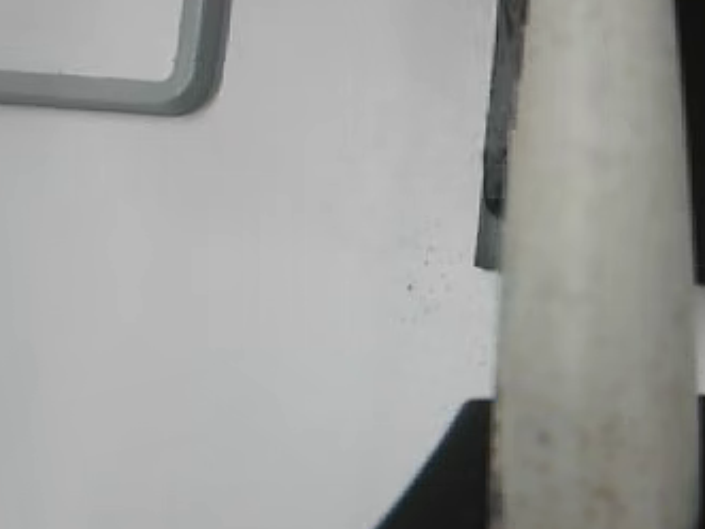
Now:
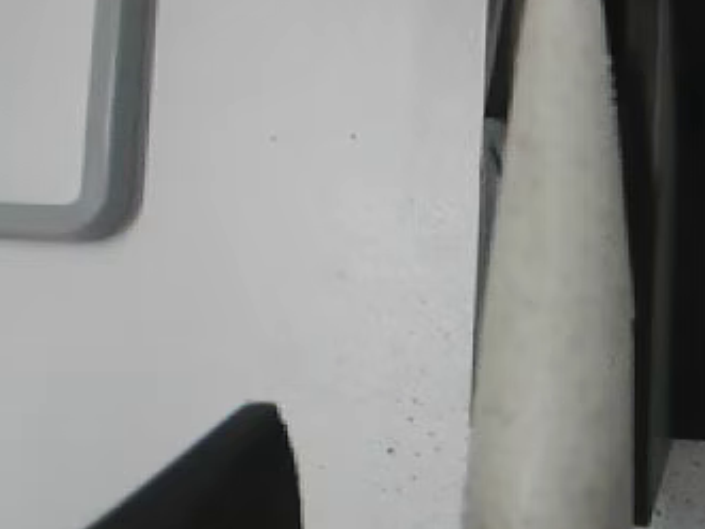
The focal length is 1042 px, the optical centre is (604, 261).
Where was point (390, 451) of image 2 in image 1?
[410, 287]
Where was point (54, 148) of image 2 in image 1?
[152, 36]
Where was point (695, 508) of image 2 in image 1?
hidden
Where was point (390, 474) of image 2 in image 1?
[409, 307]
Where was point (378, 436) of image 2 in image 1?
[400, 276]
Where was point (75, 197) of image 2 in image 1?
[168, 74]
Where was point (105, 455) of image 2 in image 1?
[179, 286]
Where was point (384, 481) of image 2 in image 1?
[404, 312]
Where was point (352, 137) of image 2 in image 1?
[391, 36]
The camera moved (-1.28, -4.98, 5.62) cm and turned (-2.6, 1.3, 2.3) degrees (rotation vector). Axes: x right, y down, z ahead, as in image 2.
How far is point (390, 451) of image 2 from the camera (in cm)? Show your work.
Match in image 1: (410, 287)
Lens distortion: small
With the camera's turn undone = (410, 287) rotated by (2.6, -1.3, -2.3) degrees = (386, 248)
Parallax in y = 248 - 451 = -203 px
Pixels from centre = 248 - 261 = -13 px
Depth = (focal length * move down - pixels from centre * move ahead) / parallax = (1042 * (-4.98) - (-13) * 5.62) / (-203) = (-5189.16 - (-73.06)) / (-203) = -5116.1 / (-203) = 25.2 cm
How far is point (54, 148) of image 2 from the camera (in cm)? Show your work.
Match in image 1: (152, 36)
Lens distortion: small
With the camera's turn undone = (152, 36) rotated by (2.6, -1.3, -2.3) degrees = (109, 3)
Parallax in y = 3 - 148 = -145 px
Pixels from centre = 3 - 261 = -258 px
Depth = (focal length * move down - pixels from centre * move ahead) / parallax = (1042 * (-4.98) - (-258) * 5.62) / (-145) = (-5189.16 - (-1449.96)) / (-145) = -3739.2 / (-145) = 25.8 cm
